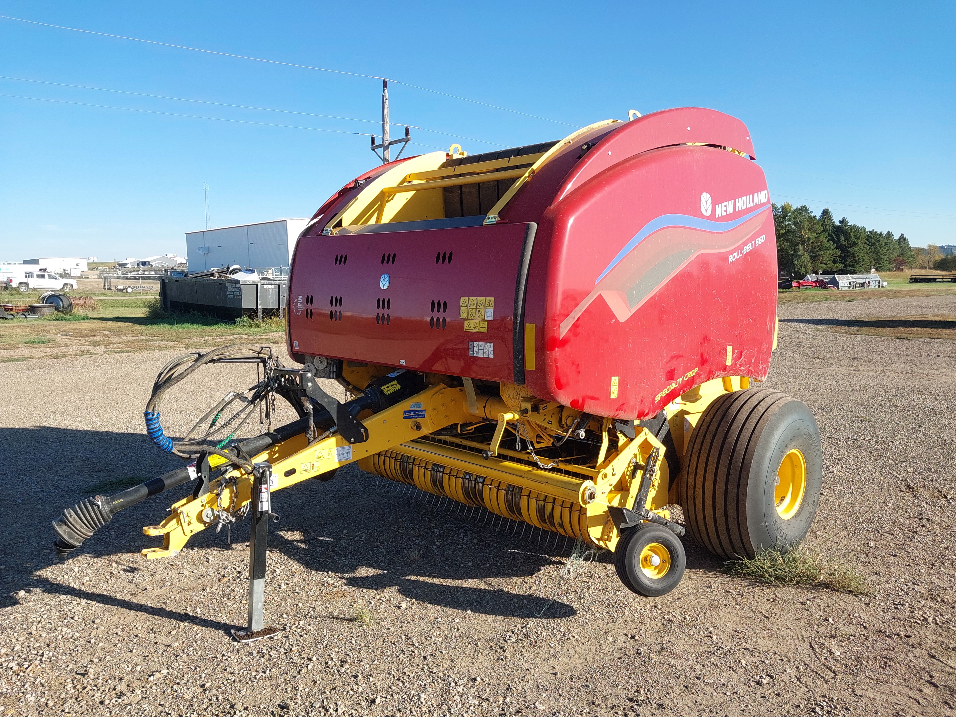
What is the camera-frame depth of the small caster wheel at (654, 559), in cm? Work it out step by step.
Opposite edges: (649, 522), (649, 596)
True span across the line of sight ≈ 37.9 cm
Apparent span = 596 - 522 = 74 px
Focal length ≈ 750 px
Distance from the camera = focal length × true span / apparent span = 750 × 37.9 / 74 = 384.1 cm
